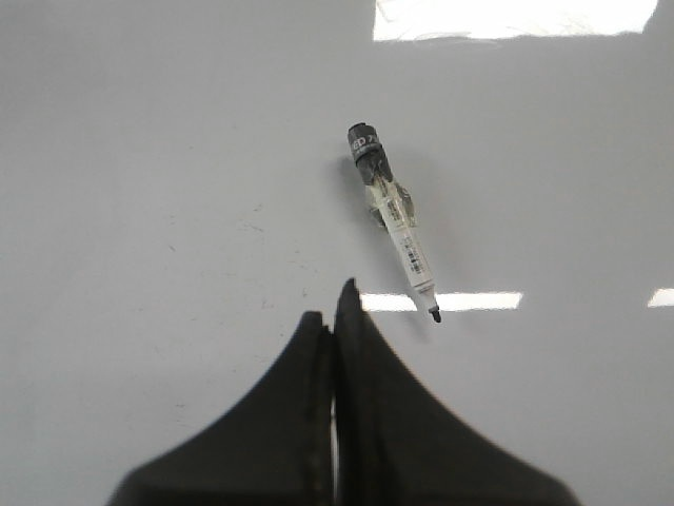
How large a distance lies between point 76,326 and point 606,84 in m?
0.402

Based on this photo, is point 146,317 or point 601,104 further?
point 601,104

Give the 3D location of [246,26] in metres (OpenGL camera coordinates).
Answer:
(-0.066, 0.148, -0.379)

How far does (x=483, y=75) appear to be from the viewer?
378 mm

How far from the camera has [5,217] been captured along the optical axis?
34.4 cm

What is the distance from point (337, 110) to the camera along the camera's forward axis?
1.209ft

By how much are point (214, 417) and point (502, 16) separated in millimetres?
347

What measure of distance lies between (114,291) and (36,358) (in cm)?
6.1

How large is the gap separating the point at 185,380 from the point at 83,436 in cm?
6.9

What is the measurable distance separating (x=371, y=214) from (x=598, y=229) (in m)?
0.157

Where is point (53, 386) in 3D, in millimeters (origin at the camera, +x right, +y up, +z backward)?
(-178, -98, -325)

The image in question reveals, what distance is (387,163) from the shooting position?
1.100 ft

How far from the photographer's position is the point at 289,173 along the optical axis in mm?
358

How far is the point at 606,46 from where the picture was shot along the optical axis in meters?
0.386

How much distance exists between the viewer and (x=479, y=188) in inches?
14.22

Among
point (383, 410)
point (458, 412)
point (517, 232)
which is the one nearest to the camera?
point (383, 410)

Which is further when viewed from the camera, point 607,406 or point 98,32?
point 98,32

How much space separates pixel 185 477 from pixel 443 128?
0.340 m

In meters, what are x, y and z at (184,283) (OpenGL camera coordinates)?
(-0.101, -0.035, -0.340)

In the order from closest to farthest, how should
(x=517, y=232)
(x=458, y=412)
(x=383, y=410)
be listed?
(x=383, y=410) → (x=458, y=412) → (x=517, y=232)

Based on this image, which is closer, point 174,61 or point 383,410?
point 383,410

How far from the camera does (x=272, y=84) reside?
1.216 feet

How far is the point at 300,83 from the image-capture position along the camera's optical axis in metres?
0.372
